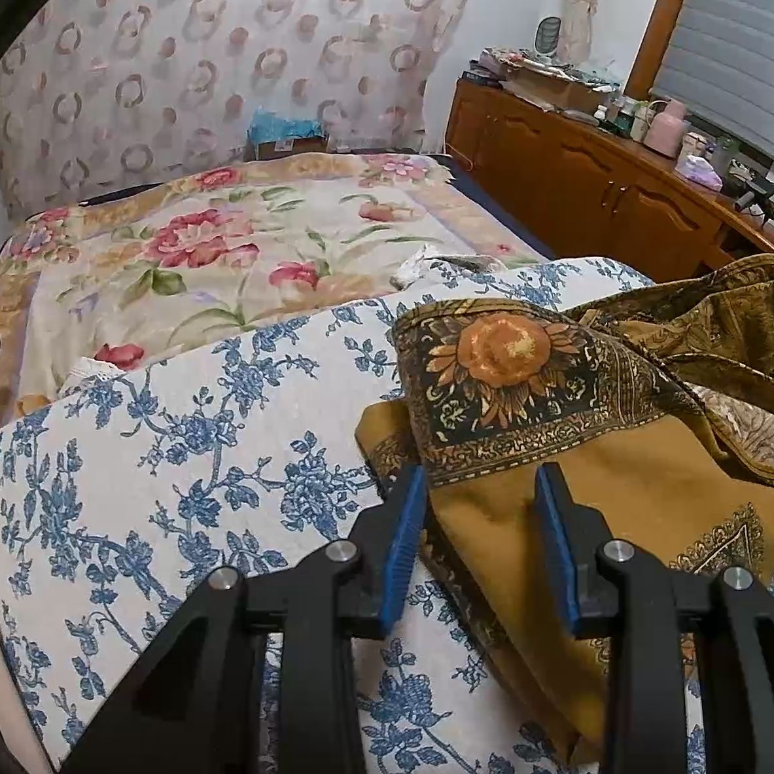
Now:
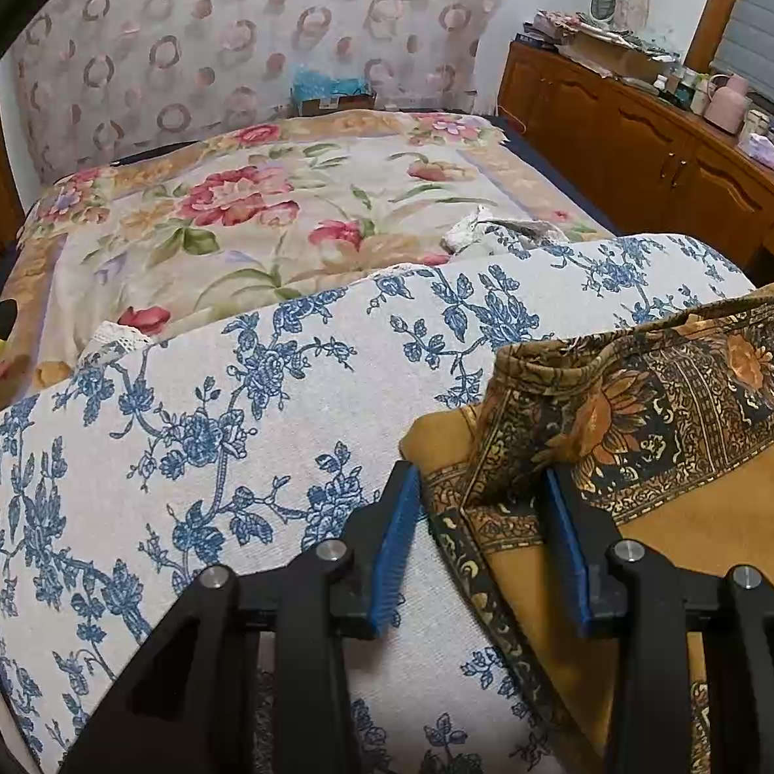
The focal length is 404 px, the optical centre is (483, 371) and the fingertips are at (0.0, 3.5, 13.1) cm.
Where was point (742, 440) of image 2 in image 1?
[647, 403]
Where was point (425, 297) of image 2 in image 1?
[371, 322]
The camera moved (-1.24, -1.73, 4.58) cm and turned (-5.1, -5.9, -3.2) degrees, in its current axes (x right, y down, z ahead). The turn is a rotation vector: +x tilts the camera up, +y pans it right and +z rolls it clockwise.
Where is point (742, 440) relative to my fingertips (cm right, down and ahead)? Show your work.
Same point in image 1: (647, 403)
Lens distortion: too large to triangulate
Estimated depth ≈ 13.6 cm
Right of the camera ≈ 10.4 cm
Down from the camera ≈ 2.8 cm
Offset = (right, down, depth) − fingertips = (10.4, 2.8, 13.6) − (0.0, 3.5, 13.1) = (10.4, -0.7, 0.5) cm
If I closed now, would that point be between the fingertips? no
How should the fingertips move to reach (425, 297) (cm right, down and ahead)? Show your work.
Same point in image 1: (371, 322)
Lens distortion: small
With the camera's turn undone = (371, 322) rotated by (5.1, 5.9, 3.2) degrees = (417, 282)
Shift in y = 282 − 297 = -15 px
Pixels from centre = 282 − 371 = -89 px
Depth = (focal length × move down − pixels from centre × move ahead) ÷ shift = (404 × (-1.73) − (-89) × 4.58) ÷ (-15) = (-698.92 − (-407.62)) ÷ (-15) = -291.3 ÷ (-15) = 19.4 cm
Right of the camera = (x − centre x) × depth ÷ focal length = (425 − 483) × 19.4 ÷ 404 = -2.8 cm
Down from the camera = (y − centre y) × depth ÷ focal length = (297 − 371) × 19.4 ÷ 404 = -3.6 cm
Offset = (right, down, depth) − fingertips = (-2.8, -3.6, 19.4) − (0.0, 3.5, 13.1) = (-2.8, -7.1, 6.3) cm
If I closed now, would that point be between the fingertips? no
